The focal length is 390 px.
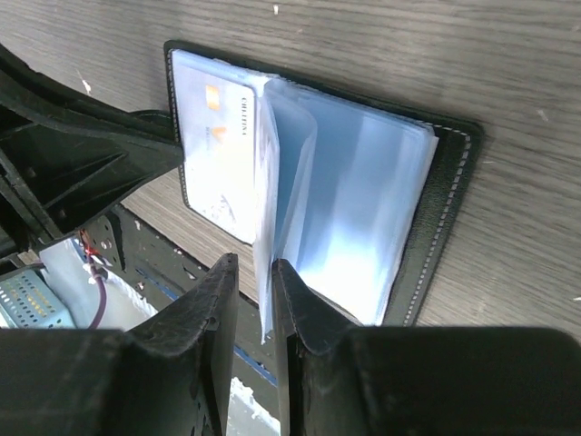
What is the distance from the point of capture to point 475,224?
140mm

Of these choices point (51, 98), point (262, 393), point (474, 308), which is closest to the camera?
point (474, 308)

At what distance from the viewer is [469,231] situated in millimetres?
142

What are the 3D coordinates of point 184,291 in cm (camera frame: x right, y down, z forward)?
(-9.1, 6.2, 32.9)

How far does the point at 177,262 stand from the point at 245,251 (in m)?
0.098

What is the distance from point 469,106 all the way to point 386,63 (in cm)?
3.1

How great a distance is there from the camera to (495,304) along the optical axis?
14.8cm

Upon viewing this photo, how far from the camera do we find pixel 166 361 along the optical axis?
44 mm

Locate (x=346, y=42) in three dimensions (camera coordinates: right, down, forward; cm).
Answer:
(1.9, -6.2, 14.0)

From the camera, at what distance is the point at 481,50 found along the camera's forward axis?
116 millimetres

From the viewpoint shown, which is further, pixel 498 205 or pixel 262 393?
pixel 262 393

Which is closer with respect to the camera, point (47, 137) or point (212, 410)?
point (212, 410)

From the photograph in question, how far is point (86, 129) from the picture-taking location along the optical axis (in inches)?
6.66

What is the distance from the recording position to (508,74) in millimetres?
114

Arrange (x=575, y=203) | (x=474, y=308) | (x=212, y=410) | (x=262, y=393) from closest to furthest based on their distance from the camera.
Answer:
(x=212, y=410) → (x=575, y=203) → (x=474, y=308) → (x=262, y=393)

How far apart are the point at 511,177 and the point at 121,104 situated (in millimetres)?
238

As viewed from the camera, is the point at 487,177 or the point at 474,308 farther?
the point at 474,308

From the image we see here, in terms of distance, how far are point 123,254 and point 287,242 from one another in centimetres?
26.1

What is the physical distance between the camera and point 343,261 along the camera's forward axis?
0.572ft

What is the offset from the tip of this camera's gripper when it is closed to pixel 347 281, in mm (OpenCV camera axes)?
(39, 11, 30)

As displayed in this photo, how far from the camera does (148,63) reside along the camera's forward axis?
0.722ft

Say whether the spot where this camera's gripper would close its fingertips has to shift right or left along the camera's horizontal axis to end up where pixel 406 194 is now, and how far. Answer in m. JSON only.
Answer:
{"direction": "right", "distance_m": 0.055}

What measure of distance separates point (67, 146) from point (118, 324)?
0.381m

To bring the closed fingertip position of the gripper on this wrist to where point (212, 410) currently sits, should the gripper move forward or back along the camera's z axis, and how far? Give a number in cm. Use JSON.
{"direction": "back", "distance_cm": 6.4}

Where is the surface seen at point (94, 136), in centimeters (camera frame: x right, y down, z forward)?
(-9.1, -3.8, 17.5)

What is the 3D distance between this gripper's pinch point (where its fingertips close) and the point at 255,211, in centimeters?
4.8

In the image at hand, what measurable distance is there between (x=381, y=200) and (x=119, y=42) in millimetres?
190
